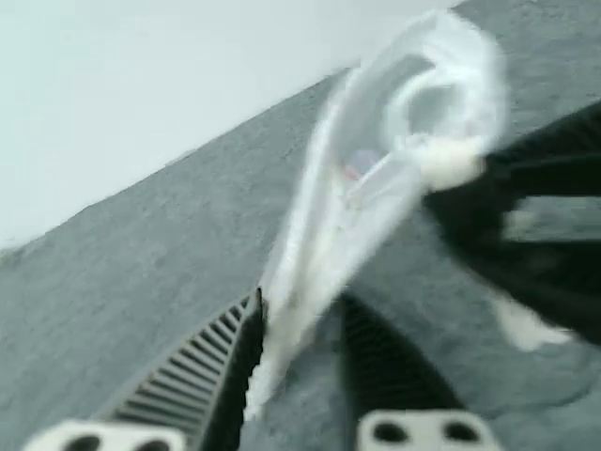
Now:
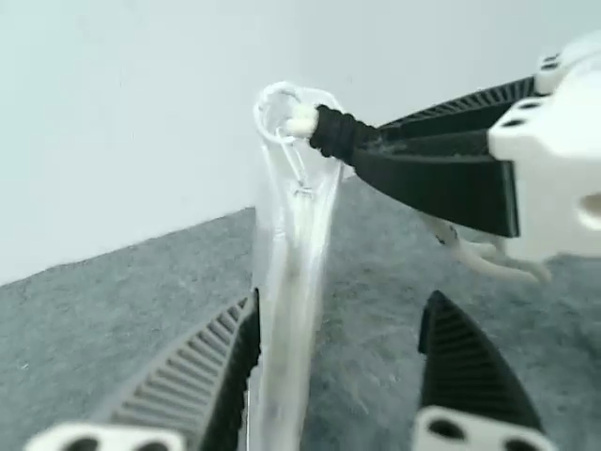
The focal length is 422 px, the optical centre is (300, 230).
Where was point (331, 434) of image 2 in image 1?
hidden
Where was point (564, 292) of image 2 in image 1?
out of view
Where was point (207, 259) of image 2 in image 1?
[235, 174]
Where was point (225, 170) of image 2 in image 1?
[235, 66]
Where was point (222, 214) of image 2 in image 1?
[242, 118]
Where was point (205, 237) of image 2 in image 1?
[228, 148]
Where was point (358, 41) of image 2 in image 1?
out of view
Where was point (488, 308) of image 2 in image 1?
hidden
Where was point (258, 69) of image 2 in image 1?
out of view
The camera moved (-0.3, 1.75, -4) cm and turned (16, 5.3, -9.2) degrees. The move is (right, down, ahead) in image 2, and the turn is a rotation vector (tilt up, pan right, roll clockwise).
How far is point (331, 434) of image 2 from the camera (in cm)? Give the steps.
In image 1: hidden, so can't triangulate
Estimated depth ≈ 26.5 cm
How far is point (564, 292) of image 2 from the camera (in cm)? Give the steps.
In image 1: out of view, so can't triangulate
Estimated depth ≈ 32.4 cm
